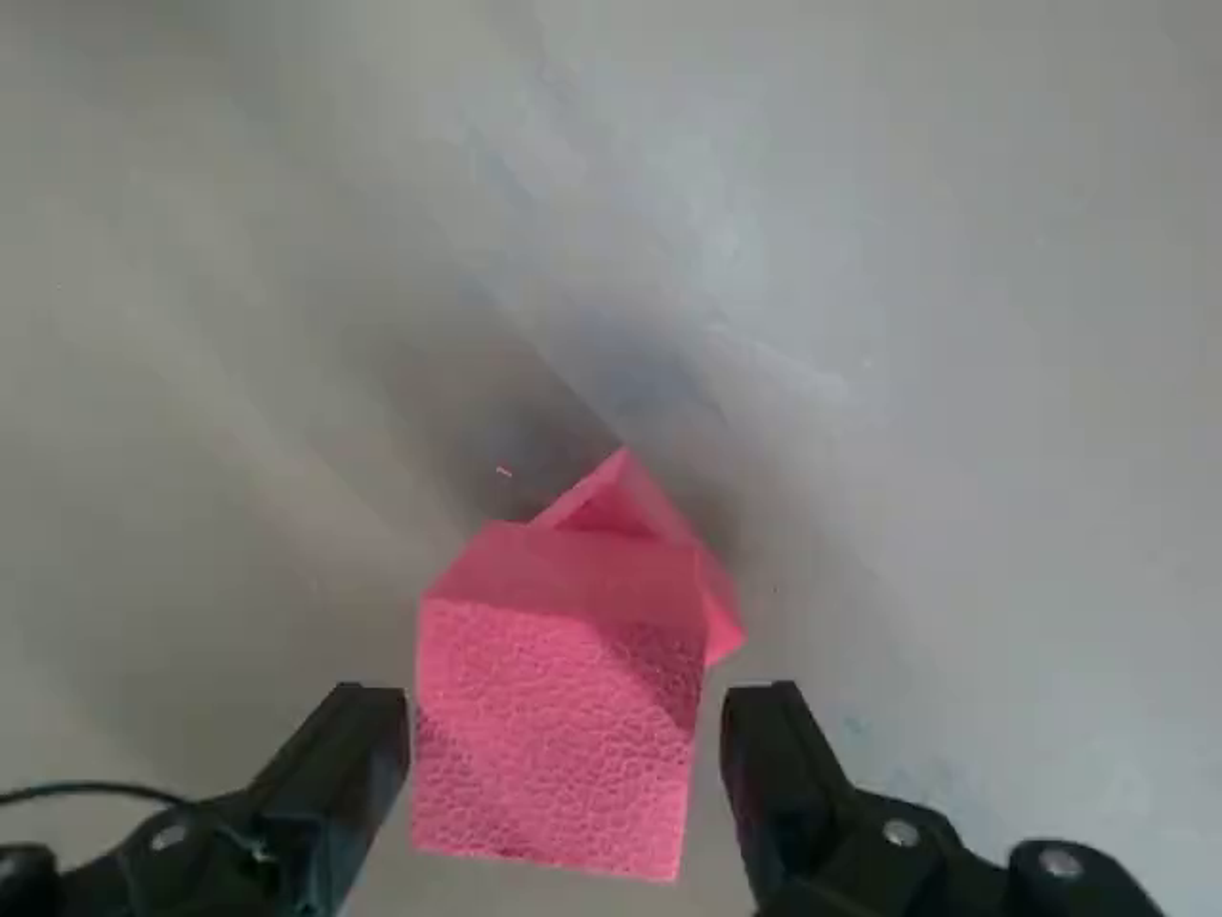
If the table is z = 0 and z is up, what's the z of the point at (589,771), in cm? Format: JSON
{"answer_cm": 12.5}
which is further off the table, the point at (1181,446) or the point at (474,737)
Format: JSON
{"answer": "point at (474,737)"}
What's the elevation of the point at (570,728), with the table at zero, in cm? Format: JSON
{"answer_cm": 12.4}
